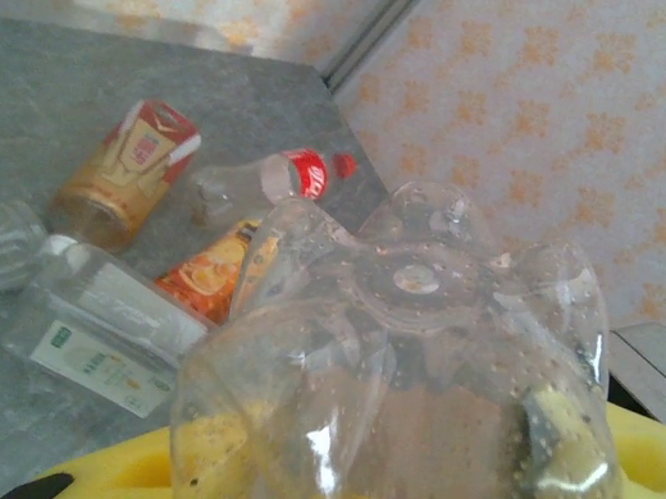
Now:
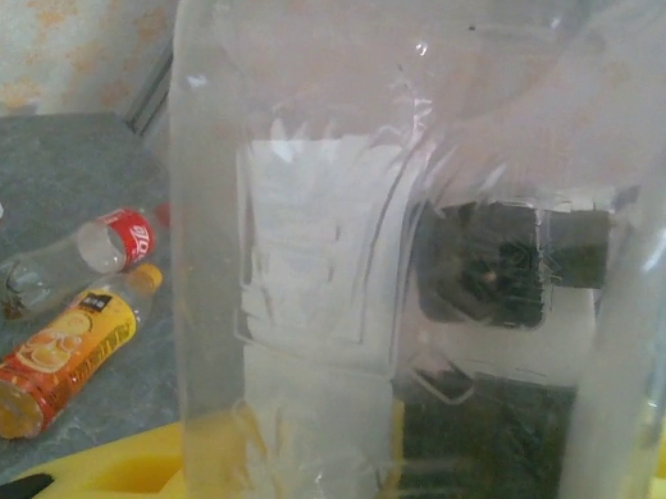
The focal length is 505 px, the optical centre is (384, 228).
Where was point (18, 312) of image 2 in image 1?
[202, 220]
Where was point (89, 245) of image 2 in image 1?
[270, 174]
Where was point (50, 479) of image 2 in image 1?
on the gripper
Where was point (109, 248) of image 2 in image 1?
[286, 183]
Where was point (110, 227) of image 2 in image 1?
[292, 162]
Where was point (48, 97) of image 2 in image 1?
[263, 40]
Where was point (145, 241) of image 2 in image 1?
[319, 183]
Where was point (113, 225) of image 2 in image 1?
[295, 162]
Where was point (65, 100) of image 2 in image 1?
[277, 46]
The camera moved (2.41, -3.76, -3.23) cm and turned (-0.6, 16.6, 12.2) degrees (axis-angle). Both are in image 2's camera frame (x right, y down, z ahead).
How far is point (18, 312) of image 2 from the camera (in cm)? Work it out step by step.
Same point in image 1: (202, 220)
Lens distortion: small
Corrected for the turn = (202, 220) rotated by (0.6, -16.6, -12.2) degrees = (15, 275)
Disparity in y = 275 - 312 = -37 px
Pixels from centre = 275 - 228 = 47 px
Depth = (focal length × move down - pixels from centre × move ahead) / disparity = (505 × (-3.76) - 47 × (-3.23)) / (-37) = (-1898.8 - (-151.81)) / (-37) = -1746.99 / (-37) = 47.2 cm
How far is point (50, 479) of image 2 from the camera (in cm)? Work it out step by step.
Same point in image 1: it moves with the camera, so can't triangulate
Depth ≈ 6.4 cm
